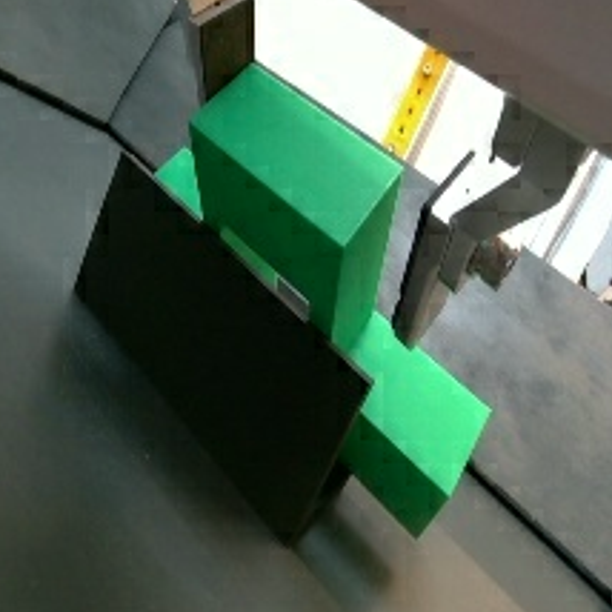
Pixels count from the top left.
* **the surface at (493,210) distance to camera:** 12.4cm
* **nearer to lens (the surface at (215,459) / the surface at (330,141)):** the surface at (215,459)
* **the surface at (341,304) observed depth:** 17.5cm
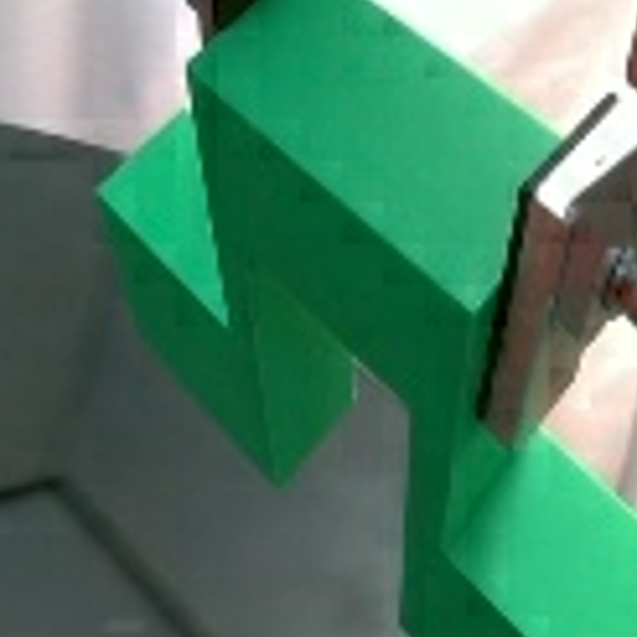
* **the surface at (173,199) distance to camera:** 19.1cm
* **nearer to lens (the surface at (157,157) / the surface at (582,178)):** the surface at (582,178)
* **the surface at (90,240) observed depth:** 67.5cm
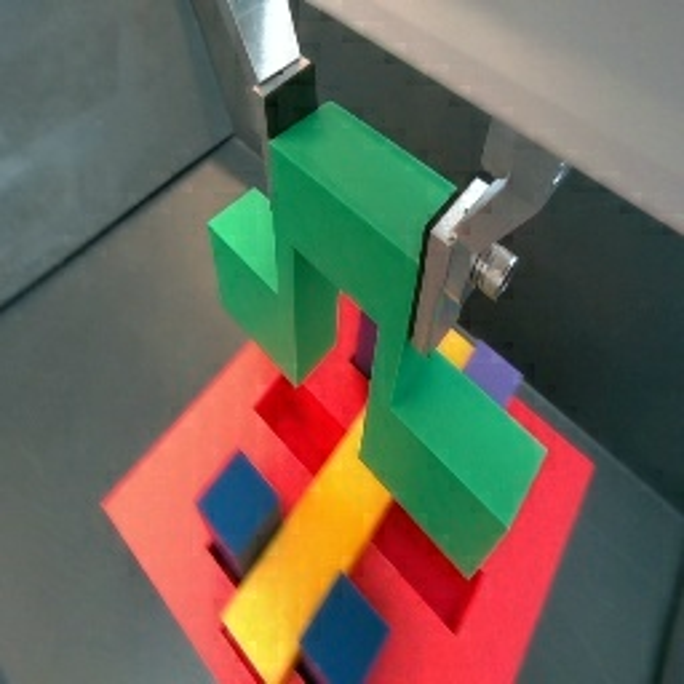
* **the surface at (268,394) distance to camera:** 30.1cm
* **nearer to lens (the surface at (276,241) / the surface at (22,327)):** the surface at (276,241)
* **the surface at (471,33) observed depth:** 7.0cm
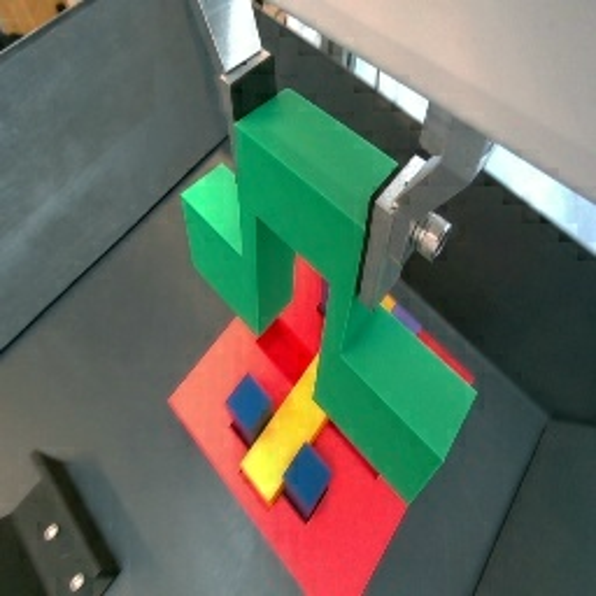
* **the surface at (126,543) distance to camera:** 37.9cm
* **nearer to lens (the surface at (387,54) / the surface at (243,429)):** the surface at (387,54)
* **the surface at (380,110) observed depth:** 41.5cm
